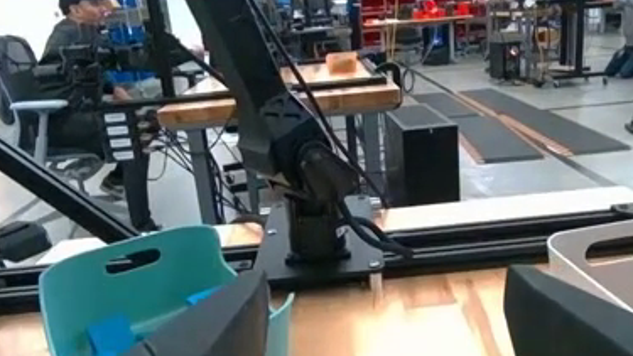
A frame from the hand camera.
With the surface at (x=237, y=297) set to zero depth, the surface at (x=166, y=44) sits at seventy-three inches.
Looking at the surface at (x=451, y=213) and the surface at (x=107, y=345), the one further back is the surface at (x=451, y=213).
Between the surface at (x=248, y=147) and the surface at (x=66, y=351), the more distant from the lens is the surface at (x=248, y=147).
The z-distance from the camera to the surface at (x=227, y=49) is eighteen inches.
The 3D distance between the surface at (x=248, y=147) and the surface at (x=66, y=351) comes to nine inches.
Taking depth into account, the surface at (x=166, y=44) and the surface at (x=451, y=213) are sixty-two inches apart.
